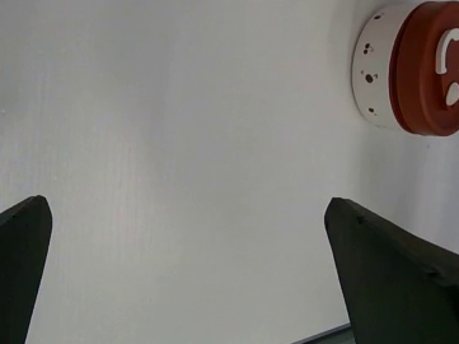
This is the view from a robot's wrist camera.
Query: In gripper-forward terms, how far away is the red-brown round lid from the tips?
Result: 24.0 centimeters.
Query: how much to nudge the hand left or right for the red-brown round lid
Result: 19.8 centimeters right.
